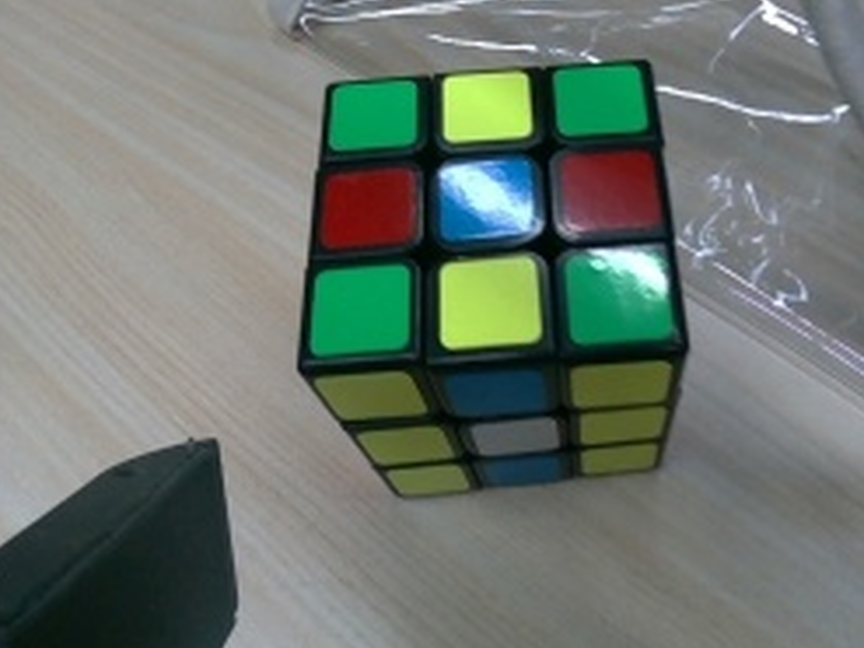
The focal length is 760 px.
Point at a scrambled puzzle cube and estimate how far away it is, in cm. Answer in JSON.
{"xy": [494, 348], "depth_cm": 10.9}
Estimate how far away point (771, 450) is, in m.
0.159
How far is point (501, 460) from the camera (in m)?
0.144
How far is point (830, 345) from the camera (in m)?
0.167
